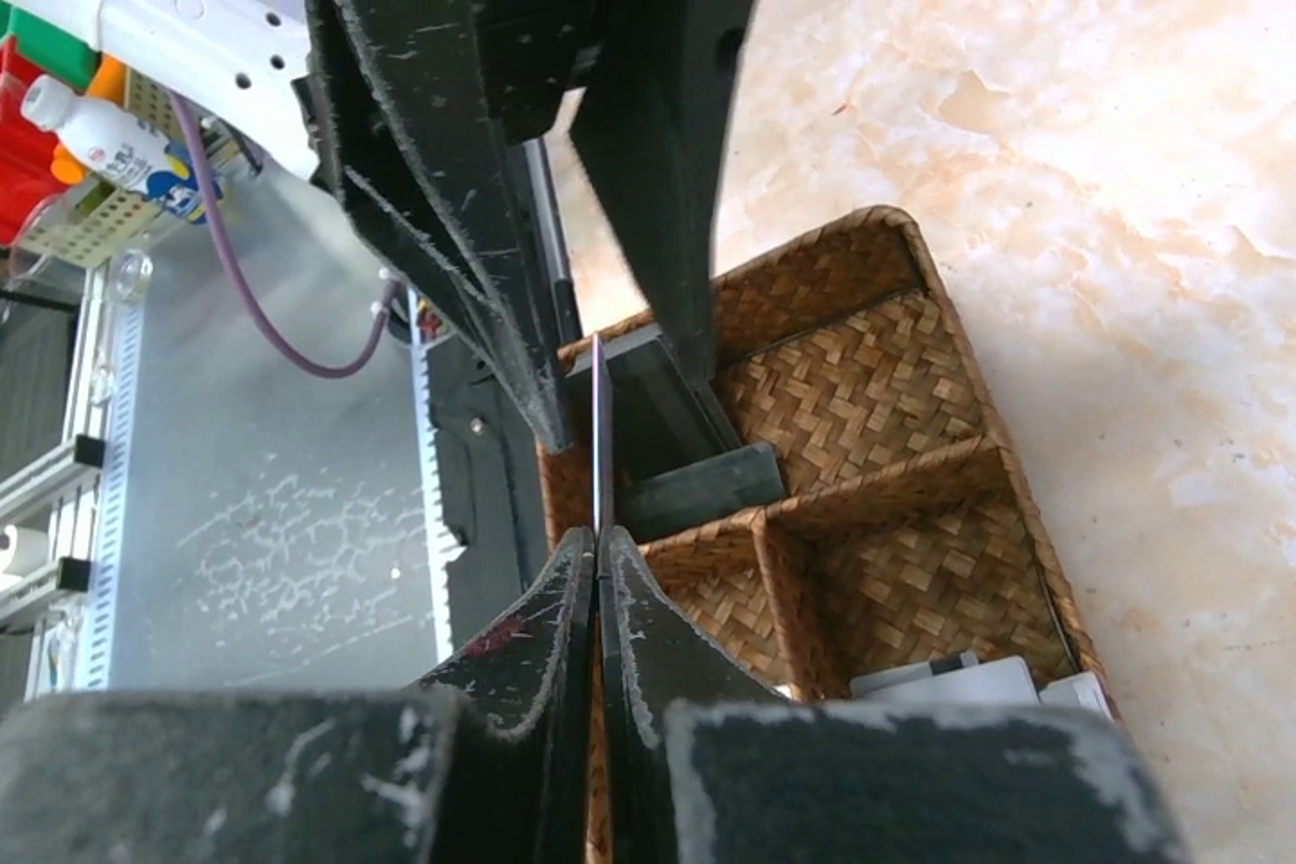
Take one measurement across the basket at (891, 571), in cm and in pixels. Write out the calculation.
True span ≈ 18.5 cm
Opposite edges: (735, 270), (895, 664)
Span in the image = √((895 − 735)² + (664 − 270)²) = 425 px
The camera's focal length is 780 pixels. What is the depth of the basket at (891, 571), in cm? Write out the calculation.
Distance from the camera = focal length × true span / span in the image = 780 × 18.5 / 425 = 34.0 cm
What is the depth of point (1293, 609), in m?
0.273
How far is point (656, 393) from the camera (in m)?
0.382
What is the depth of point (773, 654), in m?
0.360
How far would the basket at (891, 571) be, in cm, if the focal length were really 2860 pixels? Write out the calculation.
Distance from the camera = focal length × true span / span in the image = 2860 × 18.5 / 425 = 124.5 cm
